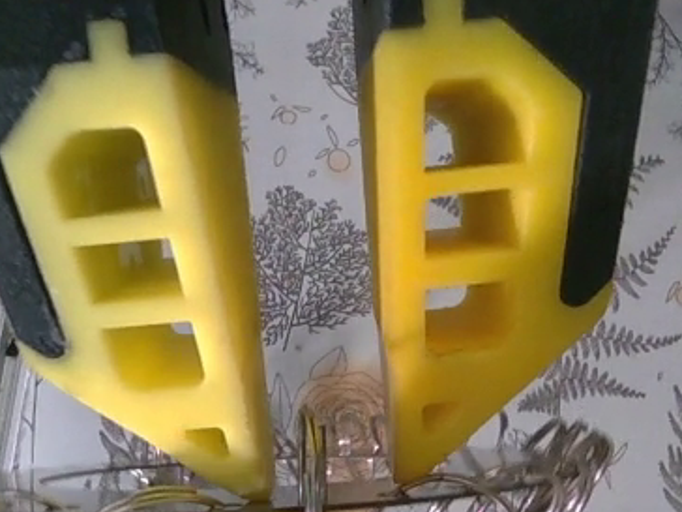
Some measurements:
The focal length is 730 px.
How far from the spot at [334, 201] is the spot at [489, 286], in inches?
roughly 7.6 in
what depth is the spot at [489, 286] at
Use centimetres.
8.7 cm or so.
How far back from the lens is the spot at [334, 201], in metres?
Approximately 0.277 m.
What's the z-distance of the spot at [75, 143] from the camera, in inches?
That's 2.9 in.
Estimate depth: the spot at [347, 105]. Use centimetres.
Estimated at 28.8 cm.
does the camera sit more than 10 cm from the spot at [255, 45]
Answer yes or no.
Yes.
